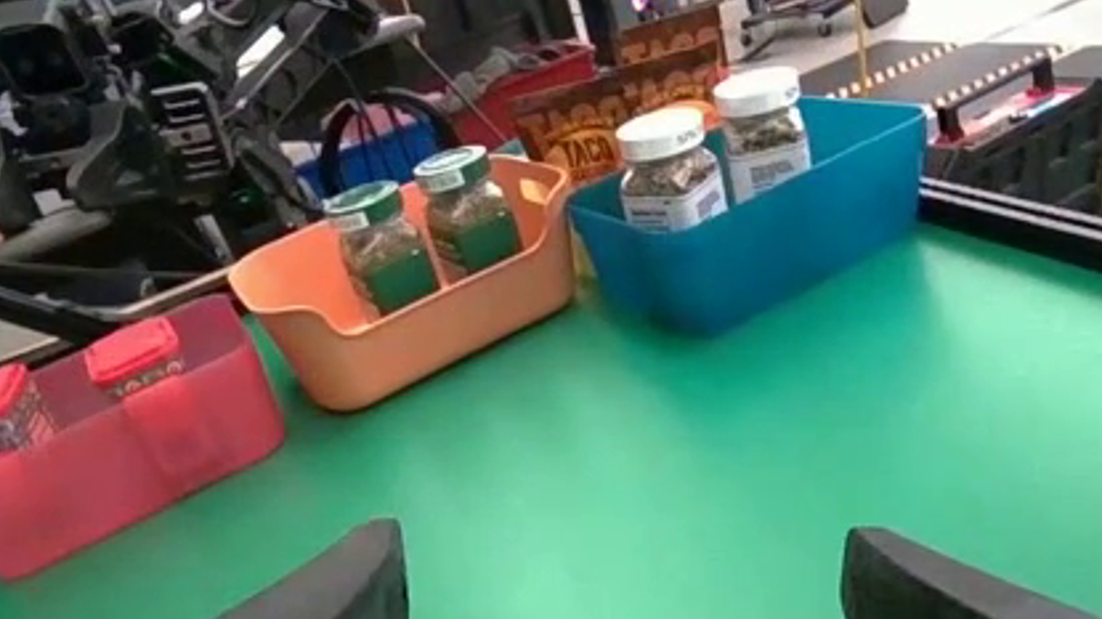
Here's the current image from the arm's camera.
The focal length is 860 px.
Going from the blue tray @ (694, 277) to the green-lidded jar @ (383, 245) in camera left/right, up/down and forward/back terms: 168 mm left, 24 mm up and 38 mm forward.
The orange tray @ (359, 357) lies, in relation to the blue tray @ (694, 277), on the left side of it in the image.
the on-screen vertical direction for getting the green-lidded jar to the orange tray @ (359, 357) is down
